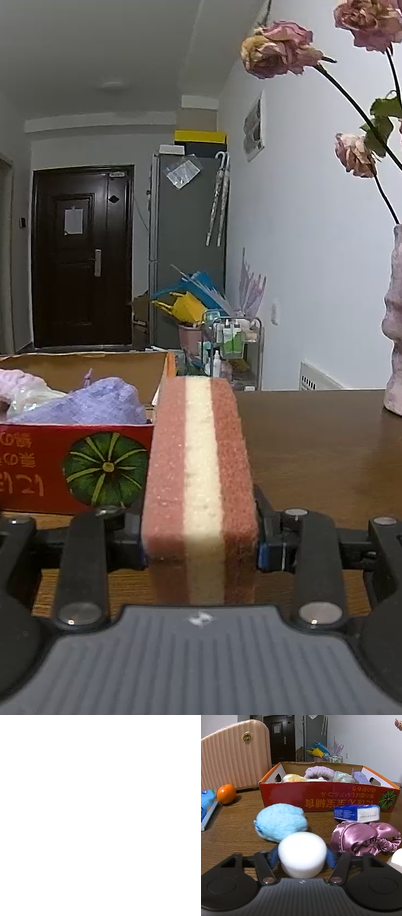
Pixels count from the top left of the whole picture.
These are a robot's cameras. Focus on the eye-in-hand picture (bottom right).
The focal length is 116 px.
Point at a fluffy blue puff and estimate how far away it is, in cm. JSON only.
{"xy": [280, 821], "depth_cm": 16.4}
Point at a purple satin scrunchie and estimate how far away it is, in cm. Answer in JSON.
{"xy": [365, 838], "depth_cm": 12.2}
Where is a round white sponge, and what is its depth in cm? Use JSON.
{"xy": [302, 854], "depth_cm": 11.5}
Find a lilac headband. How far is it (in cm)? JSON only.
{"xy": [319, 772], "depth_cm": 32.4}
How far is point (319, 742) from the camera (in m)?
2.321
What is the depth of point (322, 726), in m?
2.062
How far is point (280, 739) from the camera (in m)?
3.510
